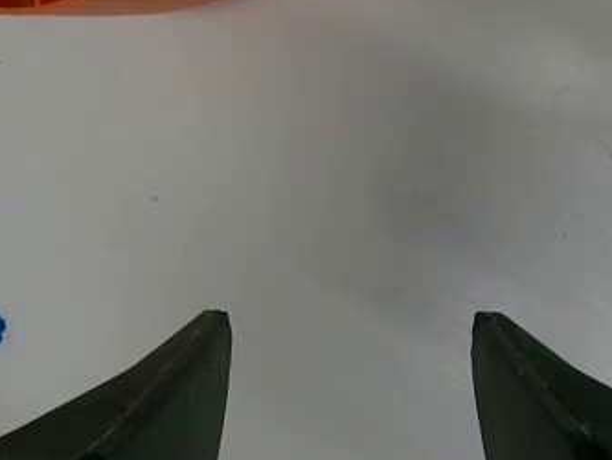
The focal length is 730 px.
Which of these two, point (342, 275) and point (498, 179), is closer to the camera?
point (498, 179)

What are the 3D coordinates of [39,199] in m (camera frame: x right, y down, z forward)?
(-0.124, -0.014, 0.348)

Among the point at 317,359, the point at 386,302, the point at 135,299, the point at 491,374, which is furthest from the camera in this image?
the point at 135,299

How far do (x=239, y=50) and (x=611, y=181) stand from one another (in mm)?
148

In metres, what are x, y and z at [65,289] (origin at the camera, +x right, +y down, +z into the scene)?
(-0.115, 0.029, 0.355)

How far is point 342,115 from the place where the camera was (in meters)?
0.276

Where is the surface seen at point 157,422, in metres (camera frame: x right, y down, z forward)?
(-0.019, 0.025, 0.097)

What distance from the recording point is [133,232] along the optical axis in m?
0.330

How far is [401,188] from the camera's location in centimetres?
27.3

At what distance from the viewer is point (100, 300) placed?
1.143ft

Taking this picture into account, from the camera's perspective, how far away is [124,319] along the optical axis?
0.345m

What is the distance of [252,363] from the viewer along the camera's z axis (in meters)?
0.321

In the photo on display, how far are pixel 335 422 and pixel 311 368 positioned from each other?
2.6 centimetres

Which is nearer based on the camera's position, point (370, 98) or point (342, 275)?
point (370, 98)

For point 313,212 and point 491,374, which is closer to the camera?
point 491,374

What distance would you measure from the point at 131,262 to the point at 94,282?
0.025 meters

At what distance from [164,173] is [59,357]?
0.119 m

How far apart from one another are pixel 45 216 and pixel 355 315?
0.518ft

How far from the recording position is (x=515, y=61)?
0.245m

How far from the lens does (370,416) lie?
0.996ft

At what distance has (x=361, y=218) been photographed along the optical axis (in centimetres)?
28.3

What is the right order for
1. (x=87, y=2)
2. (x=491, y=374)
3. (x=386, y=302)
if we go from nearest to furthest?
(x=491, y=374)
(x=87, y=2)
(x=386, y=302)

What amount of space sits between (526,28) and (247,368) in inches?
7.25
